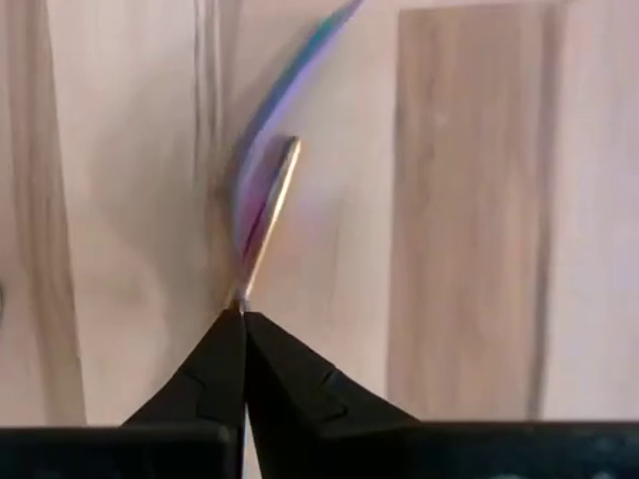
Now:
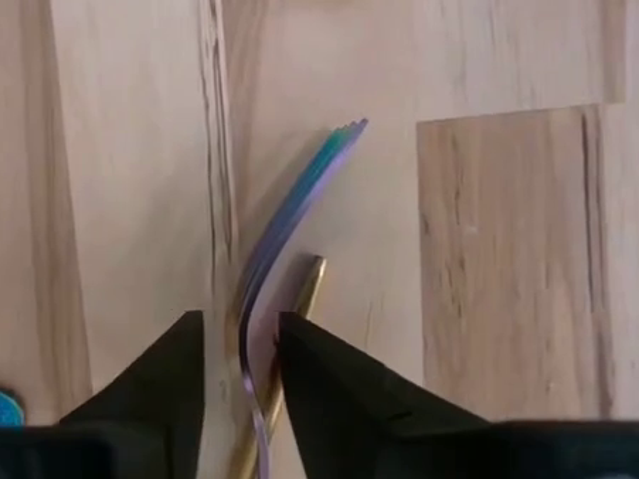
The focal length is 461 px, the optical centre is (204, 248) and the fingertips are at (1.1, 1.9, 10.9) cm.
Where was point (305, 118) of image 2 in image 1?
[295, 4]
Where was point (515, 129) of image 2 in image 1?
[488, 21]
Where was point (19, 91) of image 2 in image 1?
out of view
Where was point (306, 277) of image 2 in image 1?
[283, 155]
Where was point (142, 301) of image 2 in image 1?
[124, 189]
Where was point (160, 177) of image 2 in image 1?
[147, 64]
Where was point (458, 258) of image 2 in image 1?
[428, 147]
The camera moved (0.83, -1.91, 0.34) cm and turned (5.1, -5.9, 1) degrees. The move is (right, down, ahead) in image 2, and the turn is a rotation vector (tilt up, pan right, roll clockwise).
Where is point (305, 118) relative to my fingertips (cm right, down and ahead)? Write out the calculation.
In image 1: (295, 4)
Lens distortion: small
Without the rotation = (295, 4) rotated by (-5.1, 5.9, -1) degrees = (337, 47)
Shift in y = 47 − 118 = -71 px
Pixels from centre = 47 − 248 = -201 px
Depth = (focal length × move down − pixels from centre × move ahead) ÷ shift = (461 × (-1.91) − (-201) × 0.34) ÷ (-71) = (-880.51 − (-68.34)) ÷ (-71) = -812.17 ÷ (-71) = 11.4 cm
Right of the camera = (x − centre x) × depth ÷ focal length = (305 − 204) × 11.4 ÷ 461 = 2.5 cm
Down from the camera = (y − centre y) × depth ÷ focal length = (118 − 248) × 11.4 ÷ 461 = -3.2 cm
From the fingertips = (right, down, depth) − fingertips = (2.5, -3.2, 11.4) − (1.1, 1.9, 10.9) = (1.4, -5.1, 0.5) cm
If I closed now, would that point be between the fingertips? no
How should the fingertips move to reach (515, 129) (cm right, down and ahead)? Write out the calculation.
In image 1: (488, 21)
Lens distortion: small
Without the rotation = (488, 21) rotated by (-5.1, 5.9, -1) degrees = (541, 51)
Shift in y = 51 − 129 = -78 px
Pixels from centre = 51 − 248 = -197 px
Depth = (focal length × move down − pixels from centre × move ahead) ÷ shift = (461 × (-1.91) − (-197) × 0.34) ÷ (-78) = (-880.51 − (-66.98)) ÷ (-78) = -813.53 ÷ (-78) = 10.4 cm
Right of the camera = (x − centre x) × depth ÷ focal length = (515 − 204) × 10.4 ÷ 461 = 7.0 cm
Down from the camera = (y − centre y) × depth ÷ focal length = (129 − 248) × 10.4 ÷ 461 = -2.7 cm
From the fingertips = (right, down, depth) − fingertips = (7.0, -2.7, 10.4) − (1.1, 1.9, 10.9) = (5.9, -4.6, -0.5) cm
If I closed now, would that point be between the fingertips? no
